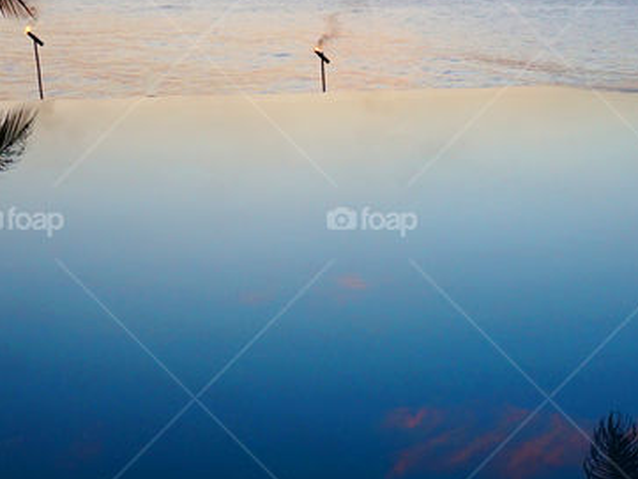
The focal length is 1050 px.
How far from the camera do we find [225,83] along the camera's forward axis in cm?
3394

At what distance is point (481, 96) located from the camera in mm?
21030

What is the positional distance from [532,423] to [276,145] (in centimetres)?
991

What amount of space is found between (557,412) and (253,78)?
31195 millimetres

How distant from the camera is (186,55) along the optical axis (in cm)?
4488

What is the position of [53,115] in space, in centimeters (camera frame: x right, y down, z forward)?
(-467, -218, 1860)

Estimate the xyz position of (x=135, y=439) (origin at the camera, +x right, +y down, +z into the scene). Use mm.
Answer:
(-934, 1017, 5332)

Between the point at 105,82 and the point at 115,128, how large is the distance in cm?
1804

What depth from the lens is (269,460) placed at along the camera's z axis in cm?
507

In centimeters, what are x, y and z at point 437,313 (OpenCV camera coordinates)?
(83, 52, 729)

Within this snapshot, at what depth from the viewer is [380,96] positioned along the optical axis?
2136 centimetres

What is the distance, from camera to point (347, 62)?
41367 mm

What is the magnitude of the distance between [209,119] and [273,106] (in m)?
1.97

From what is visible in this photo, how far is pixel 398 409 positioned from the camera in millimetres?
5669

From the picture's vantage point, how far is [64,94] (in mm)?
31348

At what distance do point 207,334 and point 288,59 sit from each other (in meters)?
37.4

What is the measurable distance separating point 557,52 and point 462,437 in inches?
1735

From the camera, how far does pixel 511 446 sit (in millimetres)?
5173
